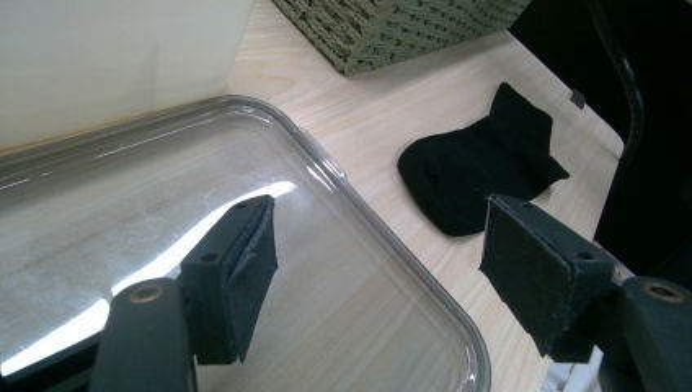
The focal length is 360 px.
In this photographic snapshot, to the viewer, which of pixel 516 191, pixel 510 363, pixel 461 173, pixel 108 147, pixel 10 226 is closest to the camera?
pixel 10 226

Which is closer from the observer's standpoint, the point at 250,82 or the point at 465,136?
the point at 250,82

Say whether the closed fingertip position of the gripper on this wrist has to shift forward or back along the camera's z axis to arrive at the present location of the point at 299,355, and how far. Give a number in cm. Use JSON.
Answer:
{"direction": "forward", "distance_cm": 3.1}

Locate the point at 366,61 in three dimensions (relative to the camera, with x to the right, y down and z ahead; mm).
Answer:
(15, -104, 271)

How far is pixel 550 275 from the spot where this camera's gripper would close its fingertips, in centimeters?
5.3

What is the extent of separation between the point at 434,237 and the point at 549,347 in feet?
0.479

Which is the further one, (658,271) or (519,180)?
(658,271)

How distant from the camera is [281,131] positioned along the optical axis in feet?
0.683

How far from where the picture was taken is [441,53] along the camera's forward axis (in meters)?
0.369

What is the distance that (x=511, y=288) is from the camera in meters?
0.087

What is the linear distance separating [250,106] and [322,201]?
0.234 feet

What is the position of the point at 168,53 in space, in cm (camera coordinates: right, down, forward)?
(-7.5, -6.0, 14.8)

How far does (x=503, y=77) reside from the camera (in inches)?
16.19

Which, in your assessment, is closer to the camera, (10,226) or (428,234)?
(10,226)

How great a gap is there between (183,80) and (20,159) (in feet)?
0.234

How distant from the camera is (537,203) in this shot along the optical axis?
0.296 m

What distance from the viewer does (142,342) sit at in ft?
0.177

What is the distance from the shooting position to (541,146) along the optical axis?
0.342m

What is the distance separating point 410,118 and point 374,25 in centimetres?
7.5

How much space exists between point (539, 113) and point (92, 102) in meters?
0.393

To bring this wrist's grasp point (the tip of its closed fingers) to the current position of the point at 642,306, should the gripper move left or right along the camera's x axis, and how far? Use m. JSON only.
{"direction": "right", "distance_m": 0.039}

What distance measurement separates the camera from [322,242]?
17.9 centimetres

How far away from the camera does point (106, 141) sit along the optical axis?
6.16 inches

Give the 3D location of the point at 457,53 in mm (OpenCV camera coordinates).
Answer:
(122, -157, 388)

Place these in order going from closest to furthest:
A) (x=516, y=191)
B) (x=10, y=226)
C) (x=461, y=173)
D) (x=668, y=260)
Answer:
(x=10, y=226)
(x=461, y=173)
(x=516, y=191)
(x=668, y=260)

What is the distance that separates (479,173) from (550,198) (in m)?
0.092

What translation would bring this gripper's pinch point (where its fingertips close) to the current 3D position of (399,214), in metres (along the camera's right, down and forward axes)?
(0.022, 0.004, 0.103)
